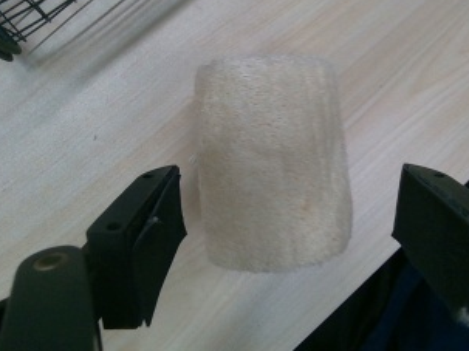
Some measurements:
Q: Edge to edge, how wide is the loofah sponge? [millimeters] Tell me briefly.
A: I'd put it at 57 mm.
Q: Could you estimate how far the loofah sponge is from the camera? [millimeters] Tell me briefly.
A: Somewhere near 117 mm.
